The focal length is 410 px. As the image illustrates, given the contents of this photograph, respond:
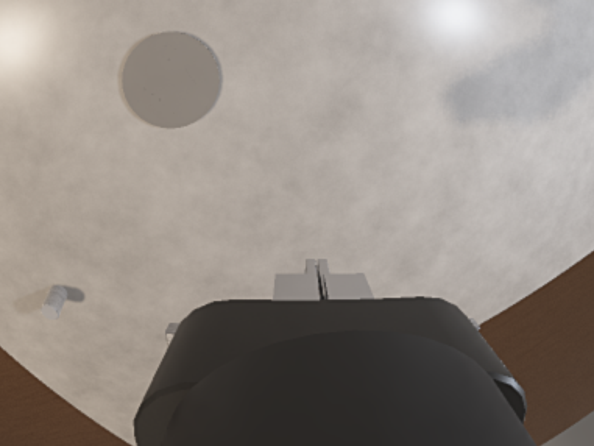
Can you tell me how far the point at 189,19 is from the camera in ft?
0.994

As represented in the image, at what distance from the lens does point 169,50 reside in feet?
1.018

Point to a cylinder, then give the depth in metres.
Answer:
(53, 303), 0.396 metres

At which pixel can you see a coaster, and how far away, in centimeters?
(170,80), 32.4 centimeters

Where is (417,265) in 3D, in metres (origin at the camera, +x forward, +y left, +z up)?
(0.488, -0.148, -0.054)

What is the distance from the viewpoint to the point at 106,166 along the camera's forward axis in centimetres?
35.8

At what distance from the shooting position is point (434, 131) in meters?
0.396

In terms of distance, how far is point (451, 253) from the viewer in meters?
0.489

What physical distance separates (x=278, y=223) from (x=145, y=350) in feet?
0.835

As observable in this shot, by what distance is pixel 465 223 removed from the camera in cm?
46.8

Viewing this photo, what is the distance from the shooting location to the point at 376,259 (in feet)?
1.545

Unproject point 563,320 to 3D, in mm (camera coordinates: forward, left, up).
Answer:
(2002, -1554, -603)

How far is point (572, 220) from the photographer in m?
0.508
